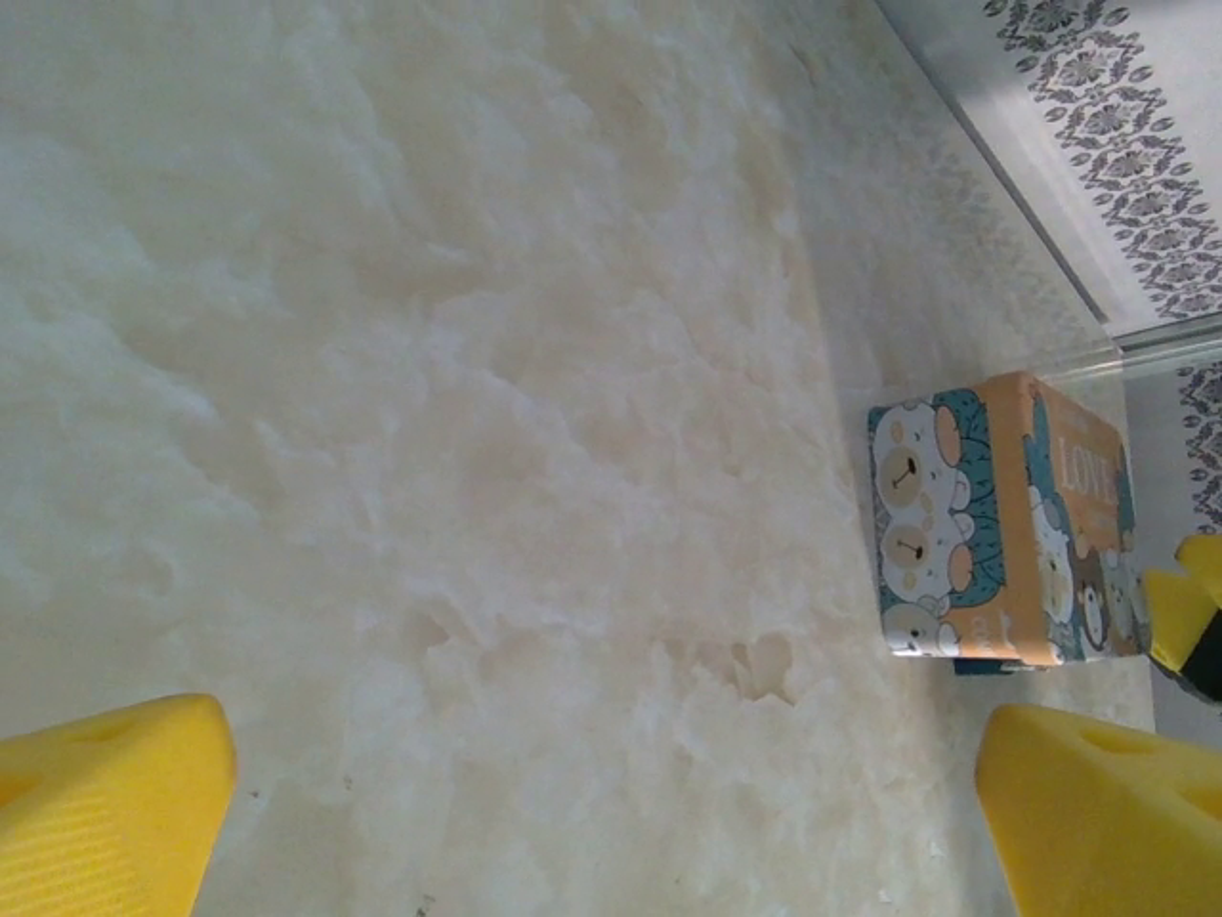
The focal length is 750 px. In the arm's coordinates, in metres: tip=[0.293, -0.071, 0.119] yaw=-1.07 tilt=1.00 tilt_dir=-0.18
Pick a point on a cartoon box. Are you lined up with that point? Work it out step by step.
Cartoon box: at (1003, 497)
Where the gripper would land, going straight down: (271, 701)
Error right in the picture ≈ 0.280 m
Error up in the picture ≈ 0.080 m
Picture right, in the arm's axes = (cos(yaw), sin(yaw)) = (cos(-1.07), sin(-1.07)) = (0.480, -0.877)
Picture up, in the arm's axes = (-sin(yaw), cos(yaw)) = (0.877, 0.480)
Move = error right × picture right + error up × picture up = 0.280 × (0.480, -0.877) + 0.080 × (0.877, 0.480) = (0.205, -0.207) m
Goal = tip + move = (0.293, -0.071) + (0.205, -0.207) = (0.498, -0.278) m
Distance to move = √(0.205² + (-0.207)²) = 0.291 m
Lined up (within 0.02 m)? 0.291 ≥ 0.02, so no
